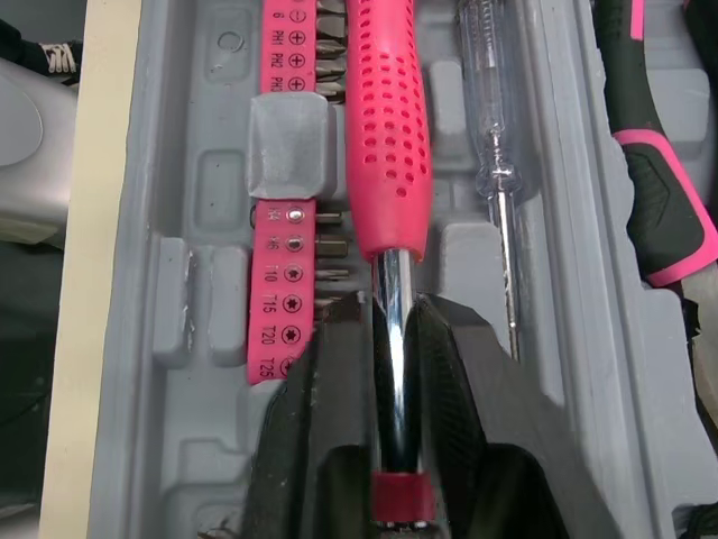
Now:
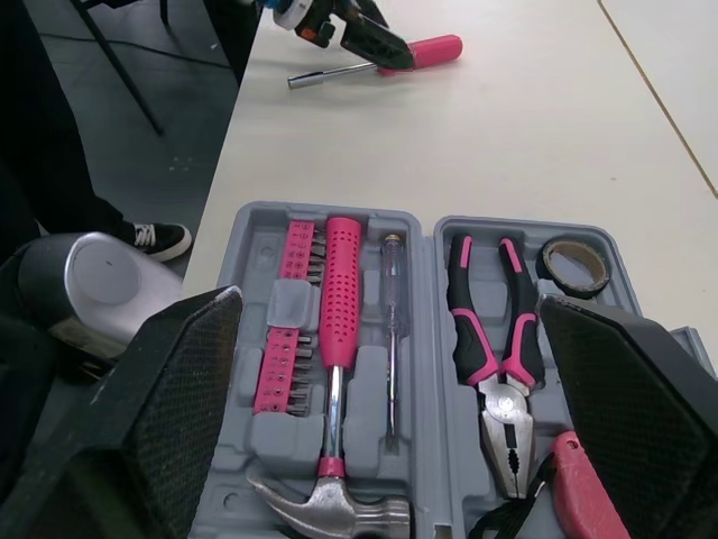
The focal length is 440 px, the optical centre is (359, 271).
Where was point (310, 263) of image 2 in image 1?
[318, 55]
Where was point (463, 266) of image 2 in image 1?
[637, 37]
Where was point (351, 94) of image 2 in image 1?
out of view
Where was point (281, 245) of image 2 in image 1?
[254, 25]
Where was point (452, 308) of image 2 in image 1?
[617, 130]
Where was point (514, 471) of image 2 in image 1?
out of view
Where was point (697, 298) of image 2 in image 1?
out of view
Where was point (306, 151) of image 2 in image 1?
out of view
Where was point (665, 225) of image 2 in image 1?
out of view
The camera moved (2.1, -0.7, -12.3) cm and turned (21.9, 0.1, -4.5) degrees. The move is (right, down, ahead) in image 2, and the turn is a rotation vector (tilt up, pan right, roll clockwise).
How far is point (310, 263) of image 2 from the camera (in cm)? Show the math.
Same point in image 1: (318, 55)
Lens distortion: small
With the camera's turn undone = (318, 55) rotated by (-21.9, -0.1, 4.5) degrees = (331, 236)
Shift in y = 236 - 263 = -27 px
Pixels from centre = 236 - 271 = -35 px
Depth = (focal length * move down - pixels from centre * move ahead) / shift = (440 * (-0.7) - (-35) * (-12.3)) / (-27) = (-308 - 430.5) / (-27) = -738.5 / (-27) = 27.4 cm
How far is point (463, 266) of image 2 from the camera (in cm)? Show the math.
Same point in image 1: (637, 37)
Lens distortion: small
With the camera's turn undone = (637, 37) rotated by (-21.9, -0.1, 4.5) degrees = (616, 243)
Shift in x = 616 - 463 = 153 px
Pixels from centre = 616 - 359 = 257 px
Depth = (focal length * move right - pixels from centre * move ahead) / shift = (440 * 2.1 - 257 * (-12.3)) / 153 = (924 - (-3161.1)) / 153 = 4085.1 / 153 = 26.7 cm
